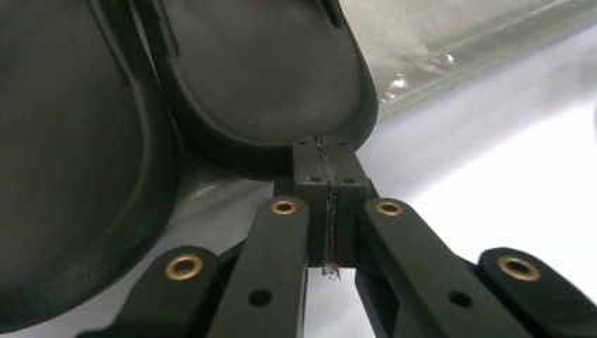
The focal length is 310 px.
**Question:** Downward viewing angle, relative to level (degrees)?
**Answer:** 61°

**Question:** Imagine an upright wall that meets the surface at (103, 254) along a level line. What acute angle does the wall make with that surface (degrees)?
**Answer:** 59°

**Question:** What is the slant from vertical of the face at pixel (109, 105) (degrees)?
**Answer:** 85°

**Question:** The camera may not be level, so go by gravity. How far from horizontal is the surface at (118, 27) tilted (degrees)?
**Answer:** 44°

